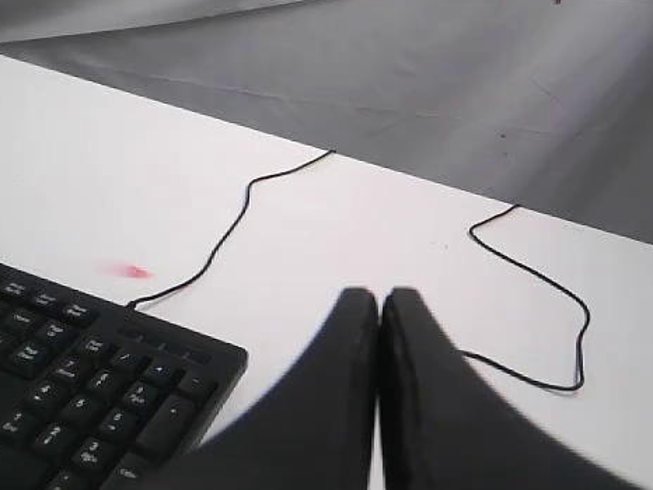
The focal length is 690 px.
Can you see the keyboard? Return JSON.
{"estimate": true}
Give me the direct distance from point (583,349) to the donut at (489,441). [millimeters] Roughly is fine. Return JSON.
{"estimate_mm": null}
